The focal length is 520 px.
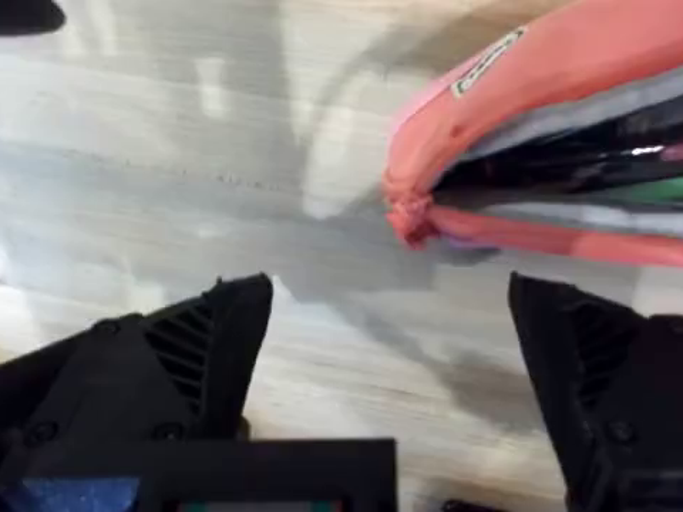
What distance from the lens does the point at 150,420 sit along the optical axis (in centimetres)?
13.8

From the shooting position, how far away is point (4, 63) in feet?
0.963

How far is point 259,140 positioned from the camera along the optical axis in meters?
0.276

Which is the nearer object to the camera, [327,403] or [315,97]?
[315,97]

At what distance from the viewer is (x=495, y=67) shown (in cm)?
19.8

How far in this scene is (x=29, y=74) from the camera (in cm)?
29.3

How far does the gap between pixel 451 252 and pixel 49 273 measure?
0.796 ft

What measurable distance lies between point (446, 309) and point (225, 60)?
173 mm

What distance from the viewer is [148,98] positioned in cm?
28.2

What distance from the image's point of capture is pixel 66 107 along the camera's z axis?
0.294 metres

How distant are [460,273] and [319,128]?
106mm

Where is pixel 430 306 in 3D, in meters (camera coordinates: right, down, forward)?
(0.049, 0.028, 0.285)

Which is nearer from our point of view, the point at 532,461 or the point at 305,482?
the point at 305,482

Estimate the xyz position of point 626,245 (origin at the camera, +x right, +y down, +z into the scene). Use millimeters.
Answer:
(96, -4, 167)

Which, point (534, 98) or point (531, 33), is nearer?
point (534, 98)

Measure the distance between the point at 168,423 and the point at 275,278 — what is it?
0.165m

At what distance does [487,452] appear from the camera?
0.308 m

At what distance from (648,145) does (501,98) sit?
71 millimetres

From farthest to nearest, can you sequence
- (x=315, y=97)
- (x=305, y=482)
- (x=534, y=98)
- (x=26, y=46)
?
(x=26, y=46), (x=315, y=97), (x=534, y=98), (x=305, y=482)

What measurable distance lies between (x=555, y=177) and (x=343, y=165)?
10.8 centimetres

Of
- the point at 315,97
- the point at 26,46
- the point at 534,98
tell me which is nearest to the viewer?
the point at 534,98

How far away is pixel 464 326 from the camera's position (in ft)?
0.934

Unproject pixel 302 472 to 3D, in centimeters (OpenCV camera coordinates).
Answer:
(-0.8, 4.6, 11.1)
